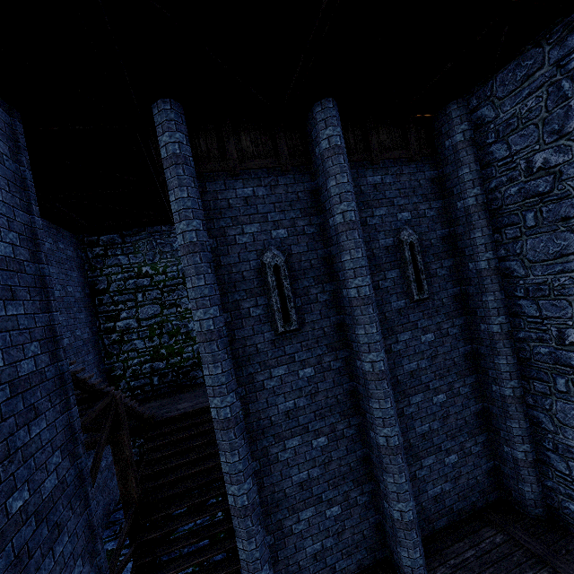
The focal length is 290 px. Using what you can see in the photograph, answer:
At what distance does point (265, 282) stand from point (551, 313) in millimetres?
5824

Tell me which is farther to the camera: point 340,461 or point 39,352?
point 340,461

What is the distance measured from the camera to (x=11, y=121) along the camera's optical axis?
431 cm

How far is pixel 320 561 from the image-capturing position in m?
5.96

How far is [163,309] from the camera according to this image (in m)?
12.1

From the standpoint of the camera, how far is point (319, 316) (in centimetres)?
623

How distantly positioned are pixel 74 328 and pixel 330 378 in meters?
8.66

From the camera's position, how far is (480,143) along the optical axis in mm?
6512

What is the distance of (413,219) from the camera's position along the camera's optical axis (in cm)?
702

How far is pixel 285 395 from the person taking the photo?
19.5 ft

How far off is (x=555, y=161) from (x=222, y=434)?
25.2 feet

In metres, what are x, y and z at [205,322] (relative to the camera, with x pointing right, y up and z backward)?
(-1.35, -0.59, -4.79)

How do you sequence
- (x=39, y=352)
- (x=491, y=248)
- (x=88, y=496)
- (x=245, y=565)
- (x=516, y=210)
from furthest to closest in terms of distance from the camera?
(x=491, y=248), (x=516, y=210), (x=245, y=565), (x=88, y=496), (x=39, y=352)

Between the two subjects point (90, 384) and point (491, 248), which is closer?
point (90, 384)

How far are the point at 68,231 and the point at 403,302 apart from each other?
468 inches

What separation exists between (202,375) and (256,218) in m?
8.80

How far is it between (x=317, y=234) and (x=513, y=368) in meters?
5.44

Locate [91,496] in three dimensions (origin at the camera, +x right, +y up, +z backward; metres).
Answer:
(-3.03, -3.24, -4.44)

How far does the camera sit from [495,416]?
23.1 ft

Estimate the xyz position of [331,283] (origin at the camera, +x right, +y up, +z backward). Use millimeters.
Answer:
(981, 69, -6344)

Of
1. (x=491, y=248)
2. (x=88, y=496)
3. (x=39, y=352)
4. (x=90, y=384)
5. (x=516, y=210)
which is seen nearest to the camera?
(x=39, y=352)

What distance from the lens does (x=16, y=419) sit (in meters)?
3.25

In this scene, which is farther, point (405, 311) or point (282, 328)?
point (405, 311)
